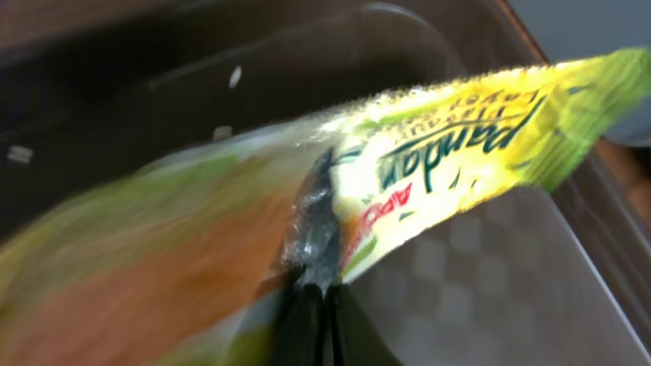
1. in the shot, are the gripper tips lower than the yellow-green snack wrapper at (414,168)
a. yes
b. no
a
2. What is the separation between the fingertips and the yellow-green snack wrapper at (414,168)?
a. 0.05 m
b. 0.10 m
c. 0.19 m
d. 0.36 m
a
